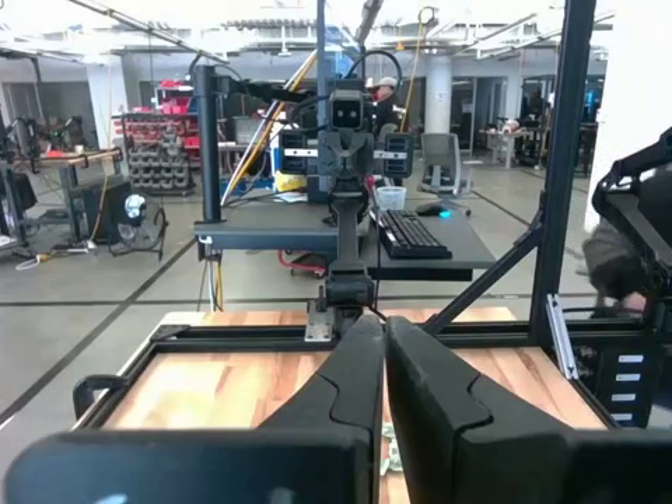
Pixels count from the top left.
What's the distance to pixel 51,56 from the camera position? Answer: 414 centimetres
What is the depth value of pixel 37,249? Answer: 372 centimetres
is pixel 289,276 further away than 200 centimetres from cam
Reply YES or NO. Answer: YES
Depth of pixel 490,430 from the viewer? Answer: 6 centimetres
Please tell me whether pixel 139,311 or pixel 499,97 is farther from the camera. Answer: pixel 499,97
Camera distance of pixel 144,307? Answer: 285 centimetres
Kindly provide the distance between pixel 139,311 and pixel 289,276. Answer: 99 centimetres
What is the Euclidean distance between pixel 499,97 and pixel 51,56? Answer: 413 centimetres
